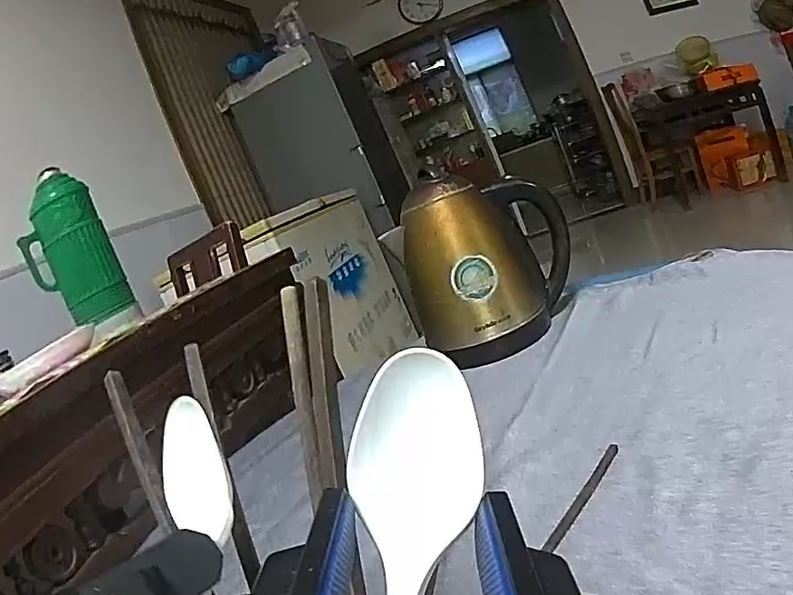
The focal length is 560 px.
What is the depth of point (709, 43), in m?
3.42
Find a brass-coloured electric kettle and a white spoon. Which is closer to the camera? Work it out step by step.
Brass-coloured electric kettle: at (482, 291), depth ≈ 61.0 cm
White spoon: at (195, 471), depth ≈ 15.7 cm
Comparison: 15.7 < 61.0
Closer to the camera: white spoon
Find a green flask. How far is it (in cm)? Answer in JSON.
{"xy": [90, 279], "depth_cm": 84.6}
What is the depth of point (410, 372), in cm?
13.6
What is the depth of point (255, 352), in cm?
86.8
